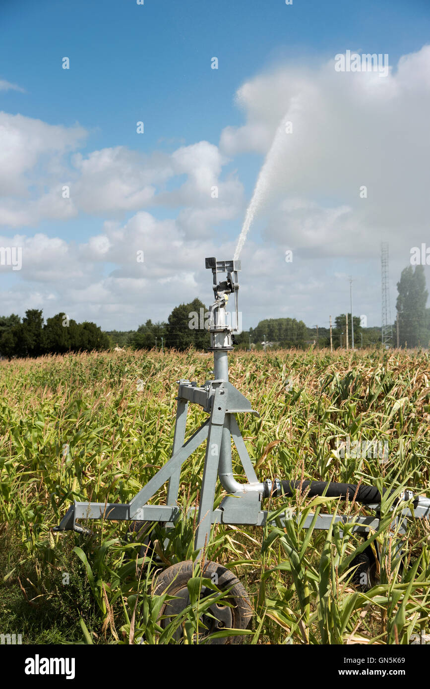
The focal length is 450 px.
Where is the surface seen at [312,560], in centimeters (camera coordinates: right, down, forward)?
(72, 161, 331)

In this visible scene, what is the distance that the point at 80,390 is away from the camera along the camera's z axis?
745 cm

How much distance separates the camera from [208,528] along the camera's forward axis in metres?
2.33

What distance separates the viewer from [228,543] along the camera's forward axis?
3.13 metres

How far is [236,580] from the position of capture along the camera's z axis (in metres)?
2.34

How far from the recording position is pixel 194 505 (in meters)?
3.76

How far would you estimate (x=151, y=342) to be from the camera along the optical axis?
124ft

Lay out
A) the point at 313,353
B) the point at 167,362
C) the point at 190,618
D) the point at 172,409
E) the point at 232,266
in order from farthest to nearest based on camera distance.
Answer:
the point at 313,353, the point at 167,362, the point at 172,409, the point at 232,266, the point at 190,618

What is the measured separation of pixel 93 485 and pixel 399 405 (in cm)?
330

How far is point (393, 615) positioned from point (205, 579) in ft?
2.96

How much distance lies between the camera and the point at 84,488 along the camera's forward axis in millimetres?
3984

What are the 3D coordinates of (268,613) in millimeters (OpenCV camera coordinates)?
(277, 1392, 2305)

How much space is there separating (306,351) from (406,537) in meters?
11.8

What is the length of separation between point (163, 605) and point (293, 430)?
2.79 meters

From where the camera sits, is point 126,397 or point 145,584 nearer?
point 145,584

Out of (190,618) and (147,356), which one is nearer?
(190,618)

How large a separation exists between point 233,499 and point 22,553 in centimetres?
216

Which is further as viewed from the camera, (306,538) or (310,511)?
(310,511)

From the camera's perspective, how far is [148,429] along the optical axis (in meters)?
4.70

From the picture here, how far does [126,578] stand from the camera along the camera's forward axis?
9.45 feet

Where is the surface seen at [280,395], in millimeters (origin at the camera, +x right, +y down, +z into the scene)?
(869, 675, 5914)

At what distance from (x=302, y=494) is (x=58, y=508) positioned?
1.95 m

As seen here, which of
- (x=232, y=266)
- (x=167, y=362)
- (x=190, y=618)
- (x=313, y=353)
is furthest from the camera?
(x=313, y=353)
